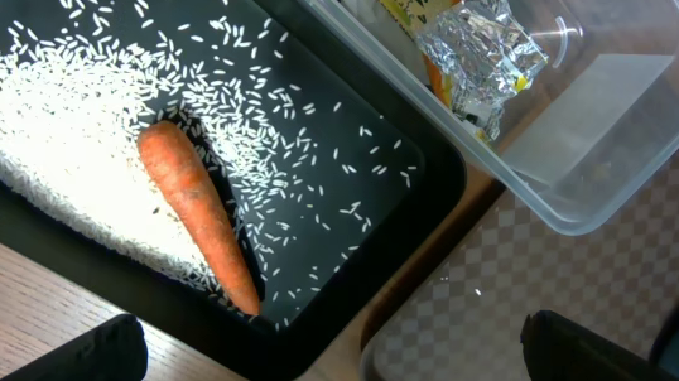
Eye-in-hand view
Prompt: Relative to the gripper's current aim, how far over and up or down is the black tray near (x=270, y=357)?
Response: left 0.040 m; down 0.151 m

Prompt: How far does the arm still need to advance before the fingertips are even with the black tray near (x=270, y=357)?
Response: 0.127 m

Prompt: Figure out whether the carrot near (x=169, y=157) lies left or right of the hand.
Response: left

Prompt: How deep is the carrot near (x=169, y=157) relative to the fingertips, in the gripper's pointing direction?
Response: 0.133 m

